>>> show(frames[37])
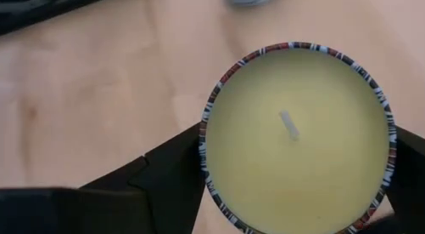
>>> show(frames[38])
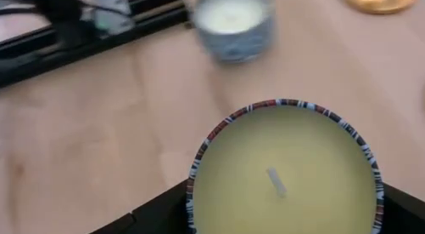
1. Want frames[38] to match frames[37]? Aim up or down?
down
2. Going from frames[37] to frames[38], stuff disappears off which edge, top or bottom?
bottom
